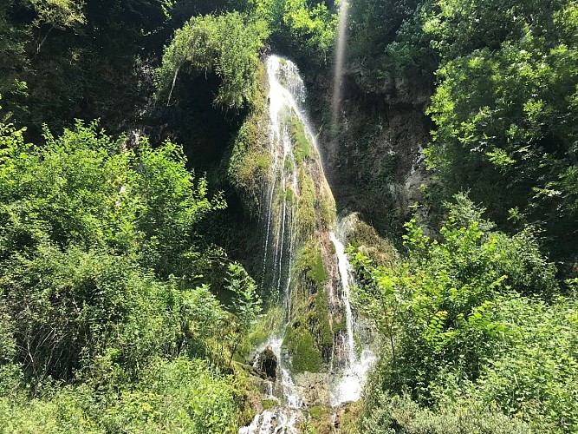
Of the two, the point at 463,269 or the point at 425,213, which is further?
the point at 425,213

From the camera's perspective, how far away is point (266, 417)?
24.5ft

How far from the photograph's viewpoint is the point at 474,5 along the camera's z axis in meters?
11.9

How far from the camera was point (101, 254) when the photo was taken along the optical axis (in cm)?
691

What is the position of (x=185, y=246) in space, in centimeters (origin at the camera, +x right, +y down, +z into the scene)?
(-280, 78, 979)

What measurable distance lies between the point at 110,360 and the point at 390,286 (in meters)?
4.52

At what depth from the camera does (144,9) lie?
18.0 metres

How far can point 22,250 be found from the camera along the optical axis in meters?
6.69

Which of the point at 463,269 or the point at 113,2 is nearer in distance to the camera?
the point at 463,269

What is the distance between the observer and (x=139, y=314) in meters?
6.58

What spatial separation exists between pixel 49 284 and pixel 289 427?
5.20 meters

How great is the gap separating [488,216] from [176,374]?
9.09 meters

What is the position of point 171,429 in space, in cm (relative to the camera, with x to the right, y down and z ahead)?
(-153, 276, 473)

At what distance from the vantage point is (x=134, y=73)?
16812 millimetres

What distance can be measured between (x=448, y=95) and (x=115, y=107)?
1344 centimetres

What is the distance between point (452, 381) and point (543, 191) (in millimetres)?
5971

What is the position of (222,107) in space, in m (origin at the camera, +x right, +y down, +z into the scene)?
(-2.63, -4.32, 14.32)

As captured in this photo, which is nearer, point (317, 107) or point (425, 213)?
point (425, 213)

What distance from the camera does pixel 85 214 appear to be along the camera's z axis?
7.66 metres

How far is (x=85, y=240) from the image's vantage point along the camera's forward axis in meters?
7.39

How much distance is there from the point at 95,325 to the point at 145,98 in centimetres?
1317

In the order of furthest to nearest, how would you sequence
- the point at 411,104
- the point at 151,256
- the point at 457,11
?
the point at 411,104 > the point at 457,11 > the point at 151,256

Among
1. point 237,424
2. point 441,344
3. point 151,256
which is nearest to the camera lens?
point 441,344
